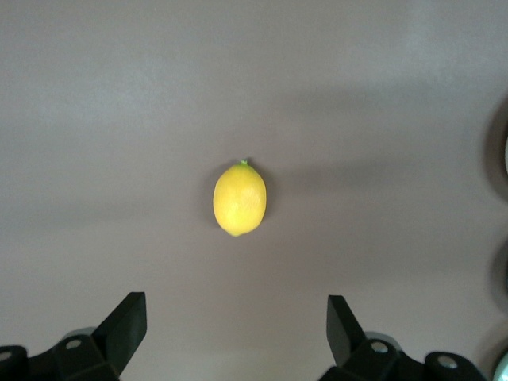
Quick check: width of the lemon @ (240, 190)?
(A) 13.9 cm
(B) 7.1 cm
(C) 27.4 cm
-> B
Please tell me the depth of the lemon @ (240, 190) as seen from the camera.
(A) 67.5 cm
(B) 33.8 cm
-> B
